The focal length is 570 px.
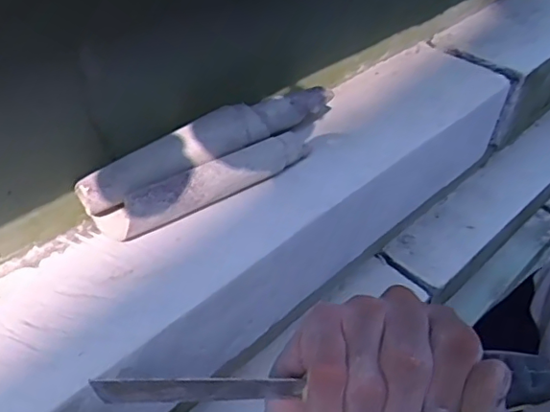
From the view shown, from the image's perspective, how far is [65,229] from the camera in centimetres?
30.5

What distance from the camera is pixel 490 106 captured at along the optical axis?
441 millimetres

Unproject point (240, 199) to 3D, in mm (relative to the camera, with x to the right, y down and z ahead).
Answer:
(-21, -4, 339)

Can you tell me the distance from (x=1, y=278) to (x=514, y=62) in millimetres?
412

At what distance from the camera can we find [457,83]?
45.1cm

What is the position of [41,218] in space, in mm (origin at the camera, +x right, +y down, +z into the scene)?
(-121, 7, 292)

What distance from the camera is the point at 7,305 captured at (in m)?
0.273

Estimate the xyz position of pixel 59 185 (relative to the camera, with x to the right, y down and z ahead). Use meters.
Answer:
(-0.111, -0.011, 0.290)

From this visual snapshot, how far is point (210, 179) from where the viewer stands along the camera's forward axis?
31.1 centimetres

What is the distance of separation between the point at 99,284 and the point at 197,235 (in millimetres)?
59

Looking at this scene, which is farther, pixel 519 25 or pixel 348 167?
pixel 519 25

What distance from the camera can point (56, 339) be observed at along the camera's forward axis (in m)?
0.261

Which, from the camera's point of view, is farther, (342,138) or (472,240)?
(472,240)

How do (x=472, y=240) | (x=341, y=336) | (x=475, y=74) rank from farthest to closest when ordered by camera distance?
1. (x=472, y=240)
2. (x=475, y=74)
3. (x=341, y=336)

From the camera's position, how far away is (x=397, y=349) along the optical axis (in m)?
0.221

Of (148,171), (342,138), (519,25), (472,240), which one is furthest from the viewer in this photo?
(472,240)

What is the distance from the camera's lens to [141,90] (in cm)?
29.7

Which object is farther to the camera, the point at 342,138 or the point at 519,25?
the point at 519,25

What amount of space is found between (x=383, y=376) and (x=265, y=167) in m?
0.155

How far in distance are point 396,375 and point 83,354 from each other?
0.139 m

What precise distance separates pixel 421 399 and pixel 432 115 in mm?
247

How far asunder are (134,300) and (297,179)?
12.7 centimetres

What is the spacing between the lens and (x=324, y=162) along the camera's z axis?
0.365m
